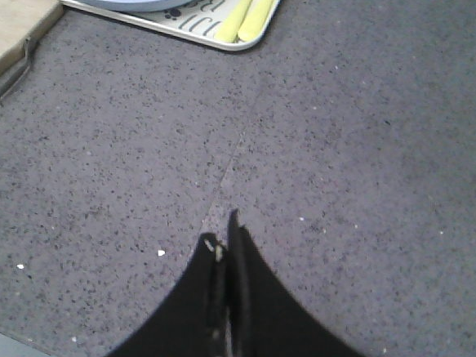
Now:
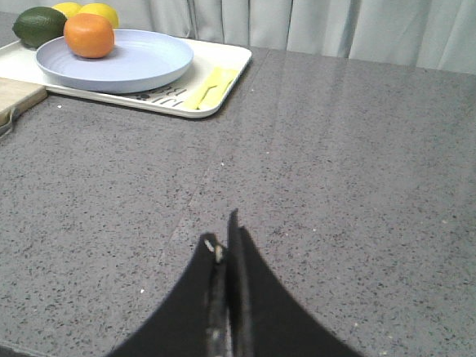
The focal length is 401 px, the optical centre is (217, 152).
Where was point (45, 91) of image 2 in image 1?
[61, 6]
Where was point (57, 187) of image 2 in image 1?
[82, 155]
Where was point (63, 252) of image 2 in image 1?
[92, 244]
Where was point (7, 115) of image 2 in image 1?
[22, 49]
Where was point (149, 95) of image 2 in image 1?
[181, 10]
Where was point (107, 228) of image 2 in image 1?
[135, 214]
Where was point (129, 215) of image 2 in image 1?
[157, 197]
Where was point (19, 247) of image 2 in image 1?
[48, 234]
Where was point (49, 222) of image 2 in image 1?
[76, 203]
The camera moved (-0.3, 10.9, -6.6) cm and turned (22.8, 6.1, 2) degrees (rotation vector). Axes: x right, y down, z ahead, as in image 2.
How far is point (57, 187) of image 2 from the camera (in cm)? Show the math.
In image 1: (82, 155)
Lens distortion: small
Corrected for the turn = (82, 155) rotated by (-22.8, -6.1, -2) degrees = (20, 335)
Disparity in y = 335 - 187 = 148 px
Pixels from centre = 335 - 152 = 183 px
Depth = (focal length * move down - pixels from centre * move ahead) / disparity = (401 * 10.9 - 183 * (-6.6)) / 148 = (4370.9 - (-1207.8)) / 148 = 5578.7 / 148 = 37.7 cm
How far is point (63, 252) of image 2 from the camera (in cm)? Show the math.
In image 1: (92, 244)
Lens distortion: small
Corrected for the turn = (92, 244) rotated by (-22.8, -6.1, -2) degrees = (18, 457)
Disparity in y = 457 - 252 = 205 px
Pixels from centre = 457 - 152 = 305 px
Depth = (focal length * move down - pixels from centre * move ahead) / disparity = (401 * 10.9 - 305 * (-6.6)) / 205 = (4370.9 - (-2013)) / 205 = 6383.9 / 205 = 31.1 cm
